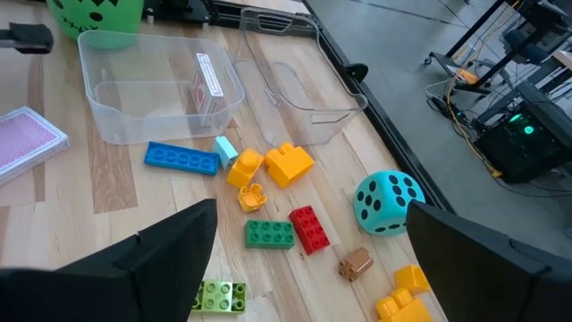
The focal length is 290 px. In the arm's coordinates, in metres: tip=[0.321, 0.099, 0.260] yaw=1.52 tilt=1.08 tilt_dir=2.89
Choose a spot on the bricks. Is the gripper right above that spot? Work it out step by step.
Bricks: at (304, 229)
Spot straight below the gripper: below the picture
Gap right in the picture ≈ 0.114 m
Gap up in the picture ≈ 0.131 m
Picture right, in the arm's axes = (cos(yaw), sin(yaw)) = (cos(1.52), sin(1.52)) = (0.051, 0.999)
Picture up, in the arm's axes = (-sin(yaw), cos(yaw)) = (-0.999, 0.051)
Move = gap right × picture right + gap up × picture up = 0.114 × (0.051, 0.999) + 0.131 × (-0.999, 0.051) = (-0.125, 0.121) m
New position = tip + move = (0.321, 0.099) + (-0.125, 0.121) = (0.196, 0.220) m
Distance to move = √((-0.125)² + 0.121²) = 0.174 m
Lined up (within 0.02 m)? 0.174 ≥ 0.02, so no
